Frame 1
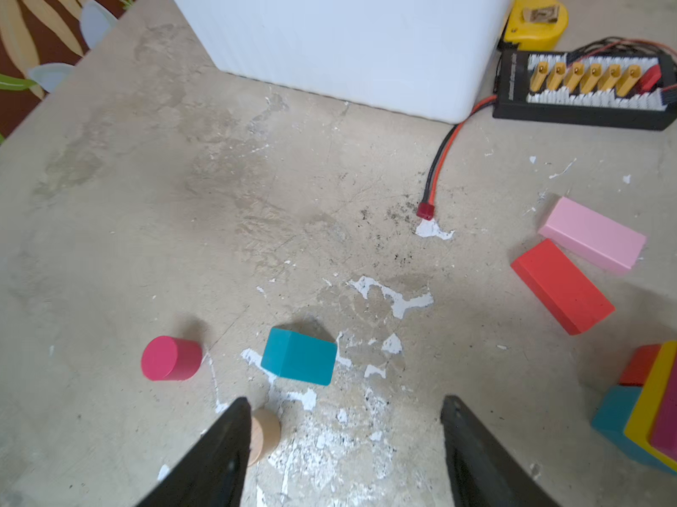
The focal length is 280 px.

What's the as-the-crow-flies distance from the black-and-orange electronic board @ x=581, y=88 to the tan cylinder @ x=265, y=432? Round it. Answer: Around 38cm, point to point.
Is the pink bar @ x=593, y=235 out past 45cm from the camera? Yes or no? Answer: No
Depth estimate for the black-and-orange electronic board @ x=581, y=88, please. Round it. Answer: About 25cm.
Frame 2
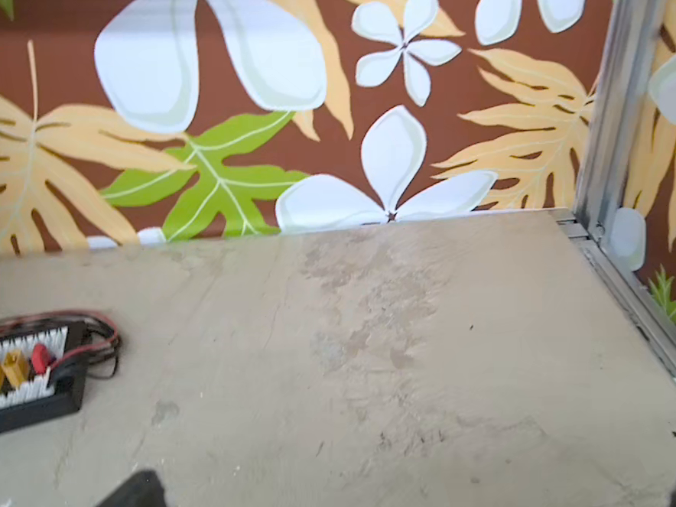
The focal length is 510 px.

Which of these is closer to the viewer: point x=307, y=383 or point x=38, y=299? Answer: Going with point x=307, y=383.
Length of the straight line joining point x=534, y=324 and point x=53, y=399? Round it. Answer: Around 33cm, point to point.
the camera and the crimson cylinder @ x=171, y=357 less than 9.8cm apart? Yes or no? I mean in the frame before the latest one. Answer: No
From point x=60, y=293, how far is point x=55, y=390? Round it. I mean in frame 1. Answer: 9cm or so.
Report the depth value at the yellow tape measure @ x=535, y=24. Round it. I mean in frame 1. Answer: About 28cm.
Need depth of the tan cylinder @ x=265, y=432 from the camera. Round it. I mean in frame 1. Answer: It's about 20cm away.
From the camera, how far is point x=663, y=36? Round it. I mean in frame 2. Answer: Close to 41cm.
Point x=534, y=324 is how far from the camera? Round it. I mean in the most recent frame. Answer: Around 39cm.
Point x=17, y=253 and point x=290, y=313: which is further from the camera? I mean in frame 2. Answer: Farther: point x=17, y=253
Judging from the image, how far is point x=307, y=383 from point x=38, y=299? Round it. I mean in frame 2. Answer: Roughly 24cm in a straight line.
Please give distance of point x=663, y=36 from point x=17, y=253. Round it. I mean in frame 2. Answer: About 63cm apart.
